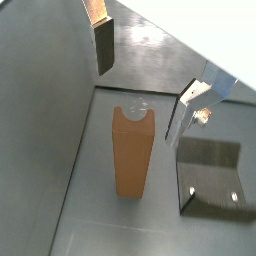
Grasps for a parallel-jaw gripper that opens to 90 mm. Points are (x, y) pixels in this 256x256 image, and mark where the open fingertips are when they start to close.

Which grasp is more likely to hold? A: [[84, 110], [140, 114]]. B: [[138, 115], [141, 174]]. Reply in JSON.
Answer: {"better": "B", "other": "misses"}

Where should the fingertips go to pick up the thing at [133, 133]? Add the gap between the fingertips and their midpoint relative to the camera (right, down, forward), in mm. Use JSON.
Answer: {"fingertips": [[101, 138], [163, 143]], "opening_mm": 80, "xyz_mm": [9, 11, 201]}

